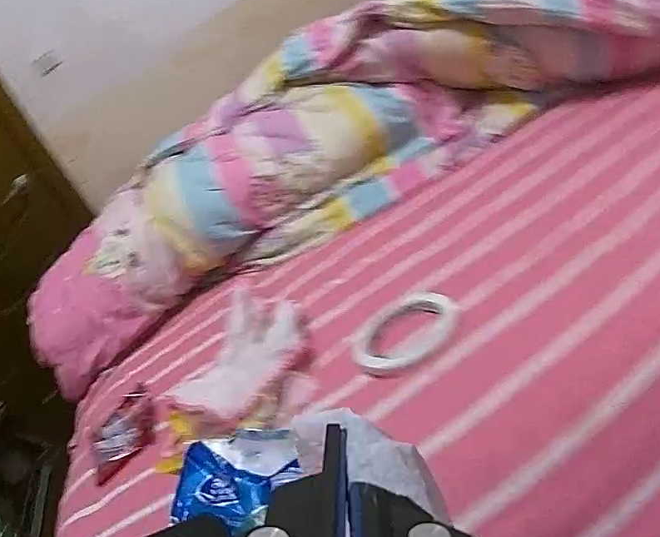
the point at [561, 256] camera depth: 17.4 in.
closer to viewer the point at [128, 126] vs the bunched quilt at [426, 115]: The bunched quilt at [426, 115].
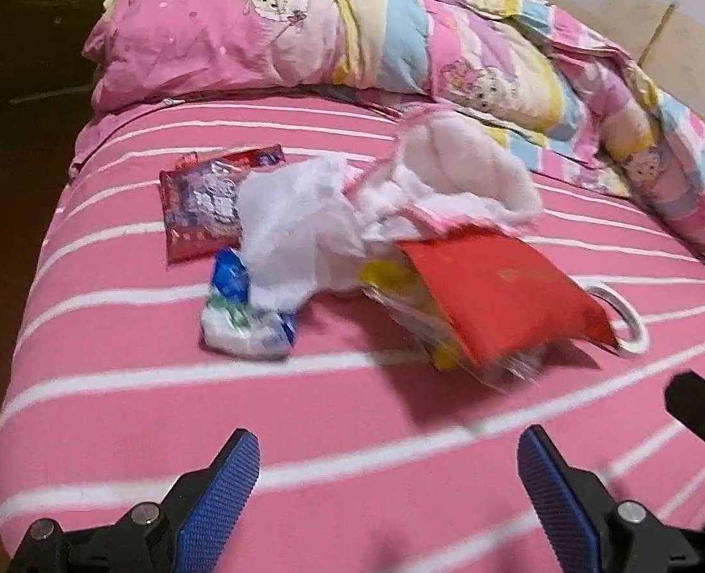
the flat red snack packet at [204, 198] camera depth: 11.5 in.
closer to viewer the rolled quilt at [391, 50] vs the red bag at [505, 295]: The red bag.
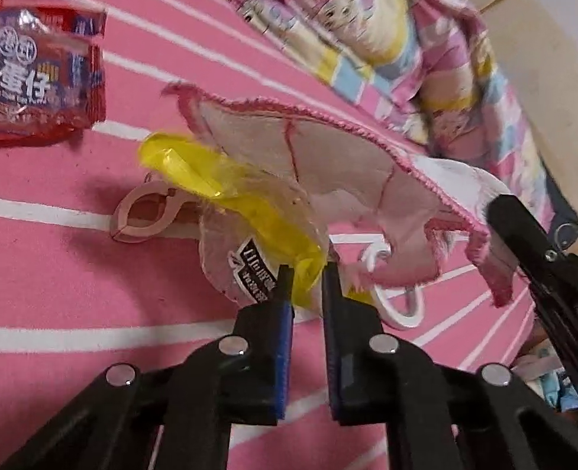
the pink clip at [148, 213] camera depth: 8.2 in.
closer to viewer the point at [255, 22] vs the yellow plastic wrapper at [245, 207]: The yellow plastic wrapper at [245, 207].
